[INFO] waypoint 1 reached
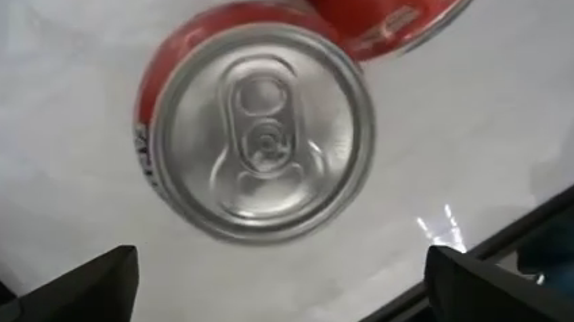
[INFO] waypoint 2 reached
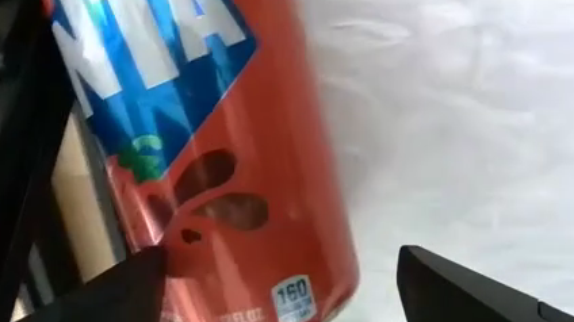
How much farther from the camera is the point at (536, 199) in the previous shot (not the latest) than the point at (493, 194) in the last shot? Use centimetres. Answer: 12.6 cm
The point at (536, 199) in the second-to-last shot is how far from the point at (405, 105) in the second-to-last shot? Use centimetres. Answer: approx. 10.8 cm
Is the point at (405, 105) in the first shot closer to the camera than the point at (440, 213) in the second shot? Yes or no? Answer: no
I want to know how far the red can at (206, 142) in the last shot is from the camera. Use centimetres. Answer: approx. 9.4 cm
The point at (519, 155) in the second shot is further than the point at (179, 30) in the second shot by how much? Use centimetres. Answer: approx. 5.7 cm
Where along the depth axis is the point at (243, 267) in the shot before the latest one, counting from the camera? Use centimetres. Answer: approx. 24.5 cm
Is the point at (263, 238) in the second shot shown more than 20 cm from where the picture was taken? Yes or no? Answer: no
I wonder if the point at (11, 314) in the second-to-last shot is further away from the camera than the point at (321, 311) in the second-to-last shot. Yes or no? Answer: no
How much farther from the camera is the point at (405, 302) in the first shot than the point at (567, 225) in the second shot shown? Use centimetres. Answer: 12.8 cm
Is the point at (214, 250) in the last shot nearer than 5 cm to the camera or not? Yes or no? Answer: no
